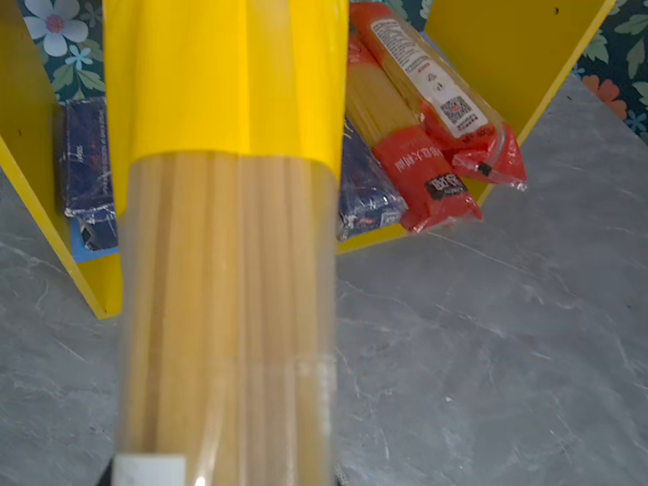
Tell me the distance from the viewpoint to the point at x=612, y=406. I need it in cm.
Roughly 57.3 centimeters from the viewpoint.
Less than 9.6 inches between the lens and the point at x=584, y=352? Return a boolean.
false
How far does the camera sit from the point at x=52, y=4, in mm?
Around 510 millimeters.
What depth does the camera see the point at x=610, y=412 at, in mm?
About 569 millimeters from the camera.
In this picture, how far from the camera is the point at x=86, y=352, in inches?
That's 19.8 inches.
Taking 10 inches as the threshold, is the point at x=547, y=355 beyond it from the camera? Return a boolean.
true
